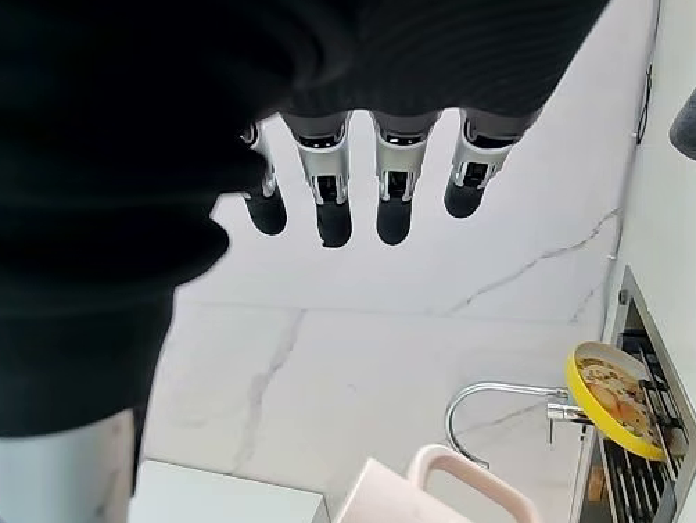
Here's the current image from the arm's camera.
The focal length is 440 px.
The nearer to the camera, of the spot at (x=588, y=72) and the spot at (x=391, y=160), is the spot at (x=391, y=160).
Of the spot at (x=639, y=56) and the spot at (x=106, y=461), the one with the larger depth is the spot at (x=639, y=56).
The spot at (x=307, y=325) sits 108 cm from the camera.
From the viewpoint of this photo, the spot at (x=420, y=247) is 89 cm away.
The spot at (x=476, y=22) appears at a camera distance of 6 cm.
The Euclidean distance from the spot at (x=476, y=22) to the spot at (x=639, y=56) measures 78 cm.
